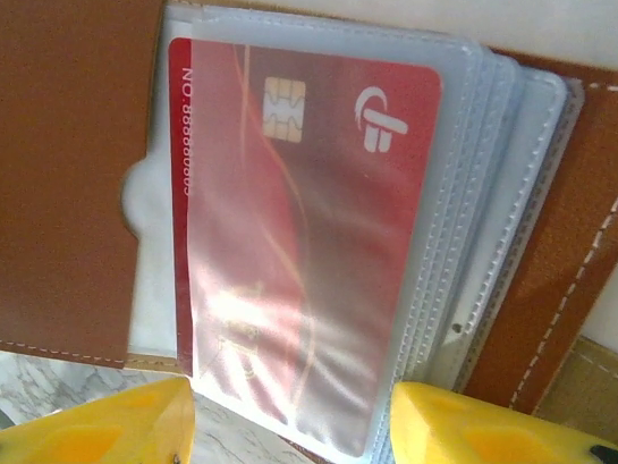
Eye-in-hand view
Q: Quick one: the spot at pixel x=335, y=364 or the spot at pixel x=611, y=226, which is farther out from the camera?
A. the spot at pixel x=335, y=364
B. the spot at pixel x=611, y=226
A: A.
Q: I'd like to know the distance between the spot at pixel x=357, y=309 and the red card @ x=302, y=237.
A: 1.7 centimetres.
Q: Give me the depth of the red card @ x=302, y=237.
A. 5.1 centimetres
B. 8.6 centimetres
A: B.
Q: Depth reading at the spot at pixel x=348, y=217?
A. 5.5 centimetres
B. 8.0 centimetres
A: B.
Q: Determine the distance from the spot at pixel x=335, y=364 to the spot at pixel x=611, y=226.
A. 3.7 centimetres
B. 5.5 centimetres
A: B.
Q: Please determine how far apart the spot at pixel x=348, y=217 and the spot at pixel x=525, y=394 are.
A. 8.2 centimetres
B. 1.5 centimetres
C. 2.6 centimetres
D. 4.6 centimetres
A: D.
